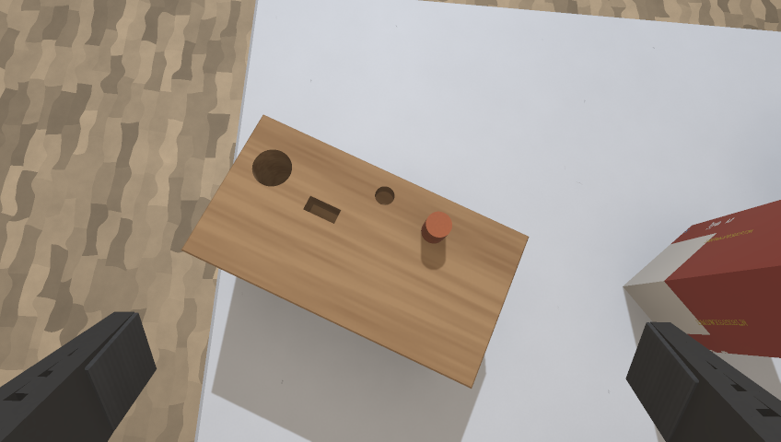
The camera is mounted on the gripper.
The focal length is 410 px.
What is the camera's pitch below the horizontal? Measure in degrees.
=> 76°
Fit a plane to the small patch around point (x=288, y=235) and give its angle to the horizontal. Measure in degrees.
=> 0°
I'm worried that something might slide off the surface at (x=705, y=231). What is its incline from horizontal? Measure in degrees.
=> 90°
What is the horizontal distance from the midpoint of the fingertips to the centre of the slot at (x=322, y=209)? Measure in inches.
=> 2 inches
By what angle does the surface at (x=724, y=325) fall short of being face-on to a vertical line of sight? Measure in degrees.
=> 90°
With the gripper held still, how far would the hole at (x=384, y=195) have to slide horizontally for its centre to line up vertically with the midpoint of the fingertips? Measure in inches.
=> 2 inches
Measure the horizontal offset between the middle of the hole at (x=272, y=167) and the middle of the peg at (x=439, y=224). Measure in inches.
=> 2 inches
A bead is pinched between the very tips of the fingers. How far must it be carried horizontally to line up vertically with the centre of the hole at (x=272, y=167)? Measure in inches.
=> 3 inches
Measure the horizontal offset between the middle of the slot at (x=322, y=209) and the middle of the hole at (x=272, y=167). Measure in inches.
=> 1 inch
